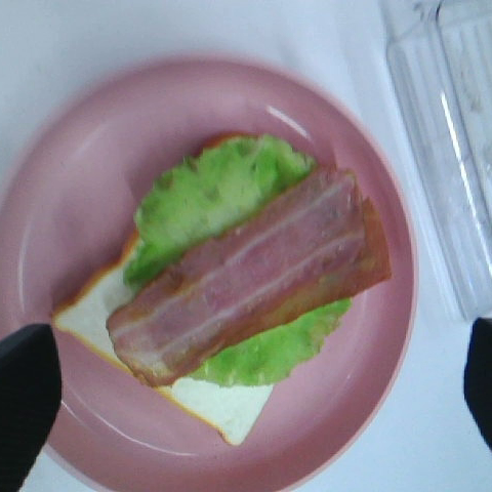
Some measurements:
Can the hand, opened 20 centimeters, get around the sandwich at pixel (247,258)? Answer: Yes
Not the pixel distance, the real one: how far is the sandwich at pixel (247,258) from the lettuce at pixel (217,189) in centimeters? Answer: 3.6
